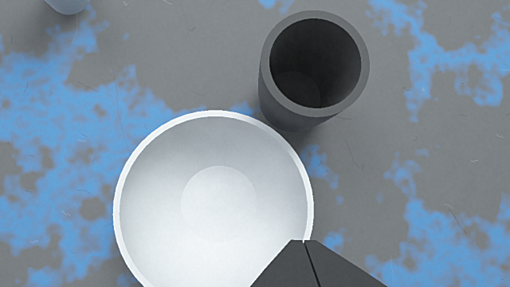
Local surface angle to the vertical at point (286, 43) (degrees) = 1
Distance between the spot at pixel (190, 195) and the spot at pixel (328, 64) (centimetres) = 11.0
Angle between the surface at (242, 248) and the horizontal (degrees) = 39
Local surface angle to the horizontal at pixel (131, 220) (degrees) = 71
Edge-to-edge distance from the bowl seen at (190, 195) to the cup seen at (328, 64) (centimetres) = 0.6
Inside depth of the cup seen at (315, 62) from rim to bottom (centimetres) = 6.7
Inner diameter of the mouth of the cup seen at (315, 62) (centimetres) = 4.1
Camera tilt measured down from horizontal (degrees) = 83
